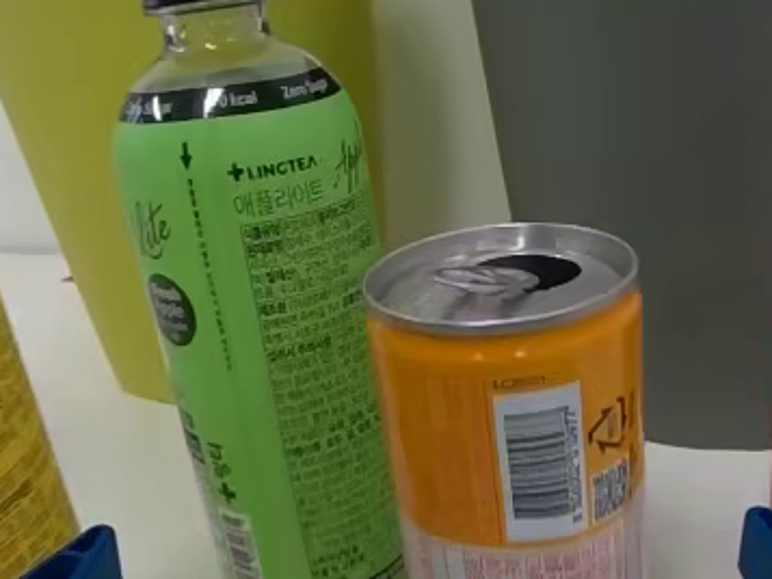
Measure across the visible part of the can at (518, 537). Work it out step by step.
True size ≈ 4.6 cm
Edge pixels: (408, 546), (641, 529)
Size in pixels = √((641 - 408)² + (546 - 529)²) = 234 px
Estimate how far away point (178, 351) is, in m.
0.21
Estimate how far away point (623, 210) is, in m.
0.30
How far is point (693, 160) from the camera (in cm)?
27.8
